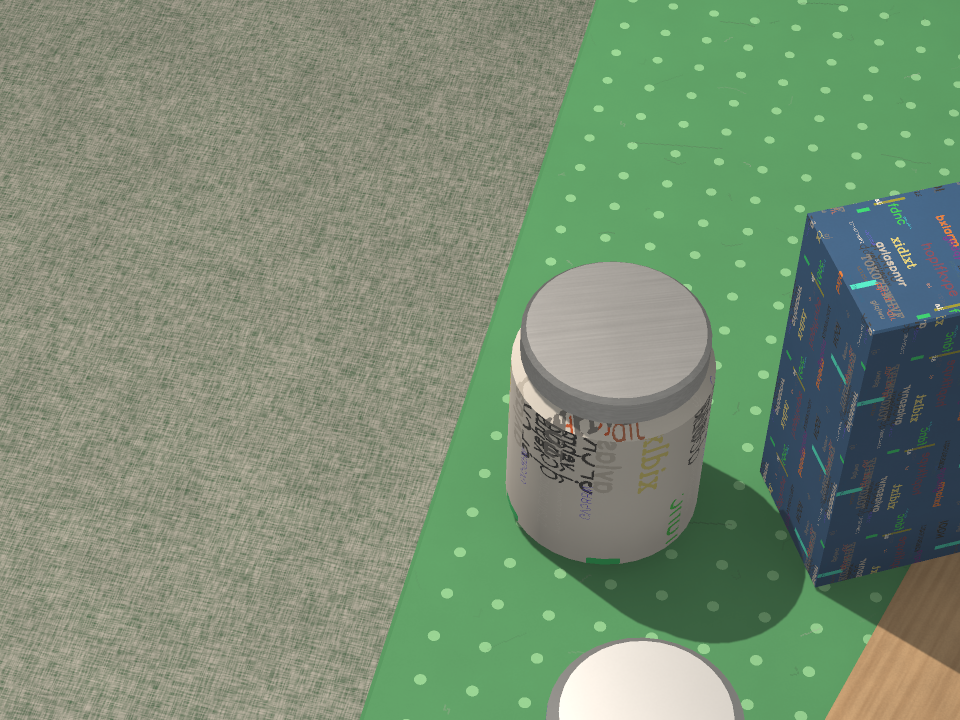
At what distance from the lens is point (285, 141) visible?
2331mm

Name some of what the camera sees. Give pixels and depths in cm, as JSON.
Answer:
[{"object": "jar", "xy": [609, 412], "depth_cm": 85.0}]

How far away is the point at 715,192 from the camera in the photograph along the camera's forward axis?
3.507ft

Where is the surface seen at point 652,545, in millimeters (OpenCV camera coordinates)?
(71, 76, 918)

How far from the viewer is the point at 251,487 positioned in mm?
2038

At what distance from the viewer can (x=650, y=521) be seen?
0.904 meters

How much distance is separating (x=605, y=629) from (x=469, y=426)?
4.65 inches

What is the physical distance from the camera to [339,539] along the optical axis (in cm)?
200.2

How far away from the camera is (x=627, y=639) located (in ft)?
2.497

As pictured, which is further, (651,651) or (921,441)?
(921,441)

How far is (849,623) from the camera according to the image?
0.910 metres

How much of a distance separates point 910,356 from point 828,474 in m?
0.078

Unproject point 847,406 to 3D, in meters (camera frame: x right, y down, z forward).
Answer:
(0.138, 0.017, 0.840)

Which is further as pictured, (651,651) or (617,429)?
(617,429)

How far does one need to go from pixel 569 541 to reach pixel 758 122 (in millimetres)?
286

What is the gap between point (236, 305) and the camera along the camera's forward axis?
2181 mm

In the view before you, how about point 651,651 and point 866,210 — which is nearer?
point 651,651

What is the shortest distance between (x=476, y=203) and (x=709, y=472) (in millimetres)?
1338
